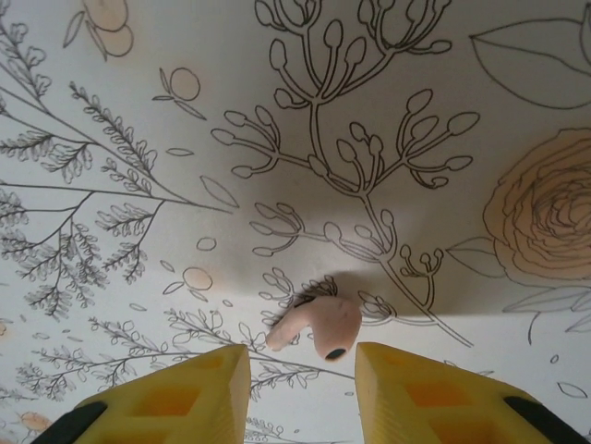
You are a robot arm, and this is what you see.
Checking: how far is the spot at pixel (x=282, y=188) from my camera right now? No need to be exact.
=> 3 inches
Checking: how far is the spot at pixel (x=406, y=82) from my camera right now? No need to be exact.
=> 3 inches
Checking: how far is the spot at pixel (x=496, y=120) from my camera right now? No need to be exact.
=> 3 inches
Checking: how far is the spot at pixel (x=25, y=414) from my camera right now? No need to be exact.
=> 7 inches
